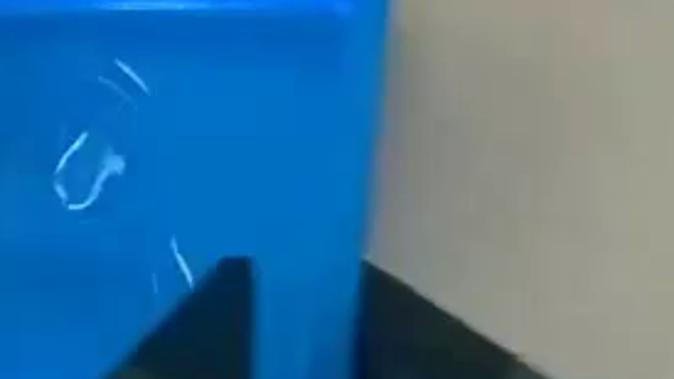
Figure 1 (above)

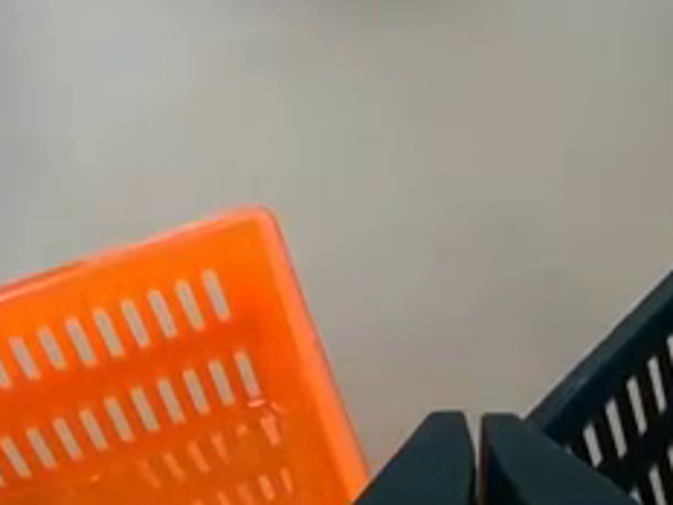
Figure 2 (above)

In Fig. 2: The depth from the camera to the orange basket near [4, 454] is two hundred forty-four millimetres.
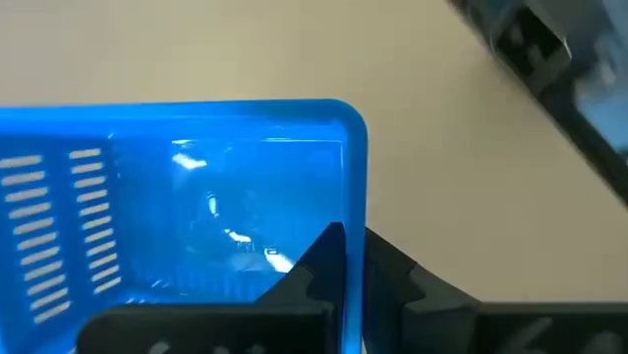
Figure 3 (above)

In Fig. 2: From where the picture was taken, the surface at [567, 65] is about three hundred fifty-seven millimetres away.
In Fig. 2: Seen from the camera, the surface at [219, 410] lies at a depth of two hundred fifty millimetres.
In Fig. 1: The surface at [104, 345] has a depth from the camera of one hundred fifty-nine millimetres.
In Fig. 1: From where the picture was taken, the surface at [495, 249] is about one hundred sixty millimetres away.
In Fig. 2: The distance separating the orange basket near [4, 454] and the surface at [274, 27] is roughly two hundred fifty-six millimetres.
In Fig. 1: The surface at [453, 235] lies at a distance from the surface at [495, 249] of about eight millimetres.
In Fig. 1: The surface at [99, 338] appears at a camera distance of one hundred sixty millimetres.
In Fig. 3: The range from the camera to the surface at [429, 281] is sixty-five millimetres.
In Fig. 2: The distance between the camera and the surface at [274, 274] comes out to two hundred nine millimetres.
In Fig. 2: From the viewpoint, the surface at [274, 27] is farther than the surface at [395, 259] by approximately one hundred forty-five millimetres.
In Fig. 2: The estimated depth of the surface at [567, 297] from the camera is two hundred sixty-five millimetres.
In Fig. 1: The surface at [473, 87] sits one hundred seventy-one millimetres from the camera.
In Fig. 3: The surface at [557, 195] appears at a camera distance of two hundred twelve millimetres.
